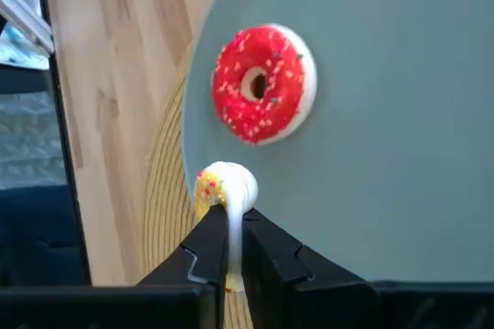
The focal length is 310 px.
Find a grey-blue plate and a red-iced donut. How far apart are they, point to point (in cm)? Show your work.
Grey-blue plate: pixel (386, 180), depth ≈ 11.1 cm
Red-iced donut: pixel (263, 79), depth ≈ 13.4 cm
Difference in the image plane ≈ 5.9 cm
Depth difference = 13.4 − 11.1 = 2.3 cm
Distance = √(difference in the image plane² + depth difference²) = √(5.9² + 2.3²) = 6.3 cm
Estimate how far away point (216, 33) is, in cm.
14.4
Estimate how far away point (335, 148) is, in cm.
12.3
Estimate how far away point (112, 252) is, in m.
0.261
